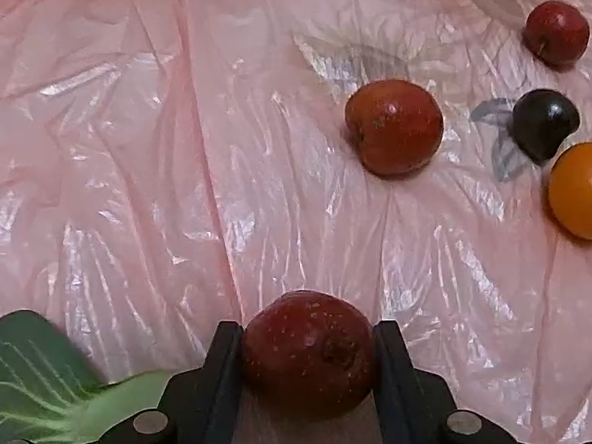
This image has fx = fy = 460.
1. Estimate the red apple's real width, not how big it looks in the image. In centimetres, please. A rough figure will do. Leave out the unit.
3
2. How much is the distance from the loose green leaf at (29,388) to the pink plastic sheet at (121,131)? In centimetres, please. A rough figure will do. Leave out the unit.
9
